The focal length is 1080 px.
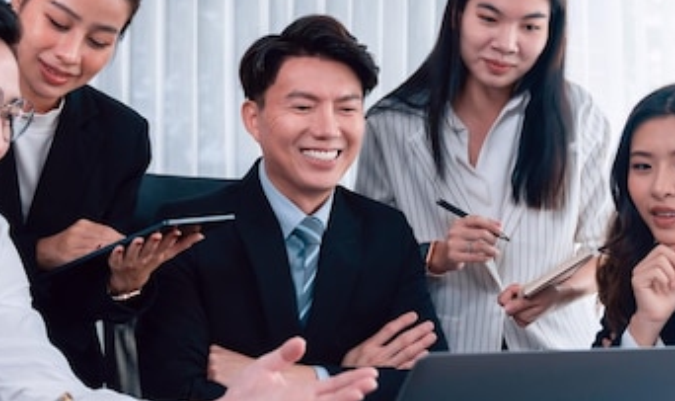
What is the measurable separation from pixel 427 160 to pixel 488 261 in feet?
0.87

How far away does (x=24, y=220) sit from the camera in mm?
2020

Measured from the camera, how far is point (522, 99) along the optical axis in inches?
93.4

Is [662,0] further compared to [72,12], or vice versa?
[662,0]

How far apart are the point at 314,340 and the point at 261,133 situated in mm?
416

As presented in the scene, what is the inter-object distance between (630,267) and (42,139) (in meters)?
1.14

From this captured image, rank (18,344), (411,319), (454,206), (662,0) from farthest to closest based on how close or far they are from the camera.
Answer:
(662,0)
(454,206)
(411,319)
(18,344)

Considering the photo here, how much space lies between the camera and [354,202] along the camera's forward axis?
6.81 ft

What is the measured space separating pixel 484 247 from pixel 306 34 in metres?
0.54

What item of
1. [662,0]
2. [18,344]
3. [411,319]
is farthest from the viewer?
[662,0]

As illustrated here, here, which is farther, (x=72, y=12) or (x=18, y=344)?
(x=72, y=12)

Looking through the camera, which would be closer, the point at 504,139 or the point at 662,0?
the point at 504,139

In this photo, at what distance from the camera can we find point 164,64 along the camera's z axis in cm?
376

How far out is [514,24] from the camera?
229 cm

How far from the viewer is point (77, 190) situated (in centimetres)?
205

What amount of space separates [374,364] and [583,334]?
0.96 meters

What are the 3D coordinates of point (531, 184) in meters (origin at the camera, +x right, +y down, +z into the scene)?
(0.41, -0.03, 2.33)

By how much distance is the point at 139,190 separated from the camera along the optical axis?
2165 mm

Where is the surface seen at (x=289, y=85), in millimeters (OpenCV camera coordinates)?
(-90, -211, 1990)

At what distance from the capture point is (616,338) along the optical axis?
1996mm

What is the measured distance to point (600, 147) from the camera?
2466mm

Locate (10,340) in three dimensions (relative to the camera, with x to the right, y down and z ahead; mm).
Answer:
(-451, 193, 1455)

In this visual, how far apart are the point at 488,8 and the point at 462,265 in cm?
54
